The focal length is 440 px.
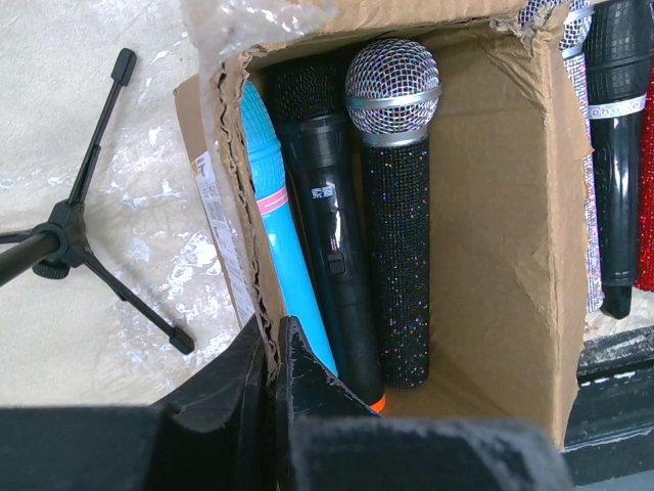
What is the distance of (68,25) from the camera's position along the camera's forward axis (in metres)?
0.267

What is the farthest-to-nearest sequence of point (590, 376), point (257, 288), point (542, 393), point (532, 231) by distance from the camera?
point (590, 376)
point (542, 393)
point (532, 231)
point (257, 288)

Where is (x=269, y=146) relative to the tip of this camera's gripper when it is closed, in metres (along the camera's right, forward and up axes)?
(-0.015, 0.089, 0.078)

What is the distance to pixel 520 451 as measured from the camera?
3.2 centimetres

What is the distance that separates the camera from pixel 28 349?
0.322 meters

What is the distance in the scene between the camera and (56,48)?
0.269 meters

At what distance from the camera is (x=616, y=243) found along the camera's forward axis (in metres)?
0.337

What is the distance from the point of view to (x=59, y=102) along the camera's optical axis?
0.278 metres

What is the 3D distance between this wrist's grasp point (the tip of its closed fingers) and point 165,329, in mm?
208

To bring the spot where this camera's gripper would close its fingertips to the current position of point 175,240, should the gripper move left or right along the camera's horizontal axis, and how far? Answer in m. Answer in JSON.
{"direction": "left", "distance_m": 0.095}

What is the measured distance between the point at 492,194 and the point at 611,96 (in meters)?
0.134

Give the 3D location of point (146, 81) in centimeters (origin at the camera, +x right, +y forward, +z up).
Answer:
(-11.9, 28.3, 10.8)

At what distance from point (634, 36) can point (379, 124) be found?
0.183 meters

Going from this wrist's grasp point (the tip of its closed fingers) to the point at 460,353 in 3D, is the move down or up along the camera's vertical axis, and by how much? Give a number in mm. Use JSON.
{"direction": "down", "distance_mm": 46}

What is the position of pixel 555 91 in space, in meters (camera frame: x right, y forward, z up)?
(0.100, 0.199, 0.068)

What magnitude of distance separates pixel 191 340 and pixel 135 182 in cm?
12.7

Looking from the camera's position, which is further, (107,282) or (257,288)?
(107,282)

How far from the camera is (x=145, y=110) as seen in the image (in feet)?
0.945

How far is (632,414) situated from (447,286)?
277 millimetres

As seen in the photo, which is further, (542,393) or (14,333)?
(14,333)

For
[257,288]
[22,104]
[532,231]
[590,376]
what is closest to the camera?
[257,288]

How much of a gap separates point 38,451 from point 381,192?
242 mm

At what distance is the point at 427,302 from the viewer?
0.983ft

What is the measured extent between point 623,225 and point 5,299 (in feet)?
1.500

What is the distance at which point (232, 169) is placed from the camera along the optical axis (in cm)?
12.2

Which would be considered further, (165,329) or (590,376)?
(590,376)

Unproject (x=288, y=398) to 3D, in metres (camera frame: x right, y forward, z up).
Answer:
(-0.007, 0.077, -0.027)
